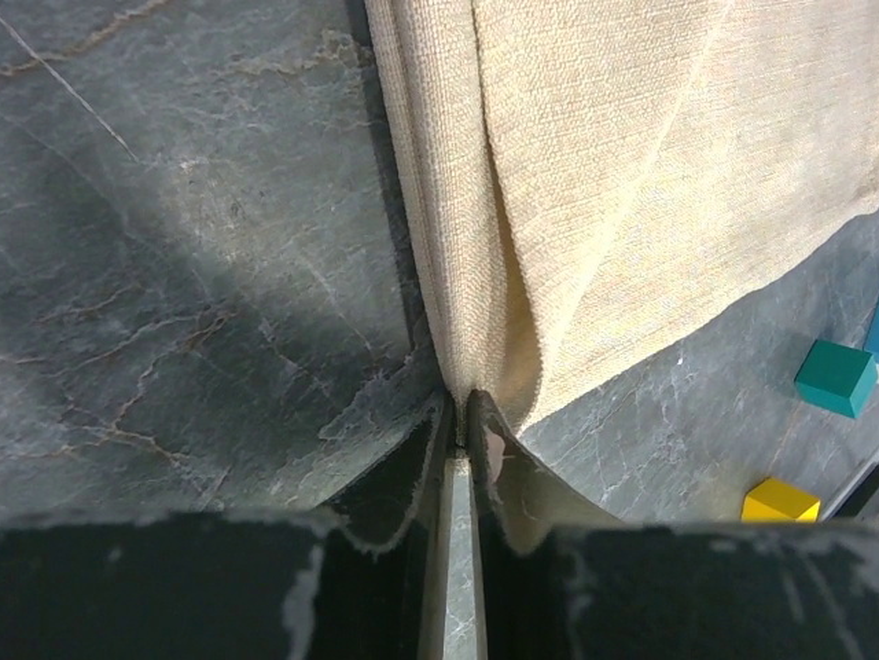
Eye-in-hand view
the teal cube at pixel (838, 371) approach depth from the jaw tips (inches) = 3.2
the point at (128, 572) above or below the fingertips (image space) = below
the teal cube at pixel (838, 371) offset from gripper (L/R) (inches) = right 7.0
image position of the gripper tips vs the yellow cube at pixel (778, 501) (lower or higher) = higher
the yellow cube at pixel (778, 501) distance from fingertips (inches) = 8.4
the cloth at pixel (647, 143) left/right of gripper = right
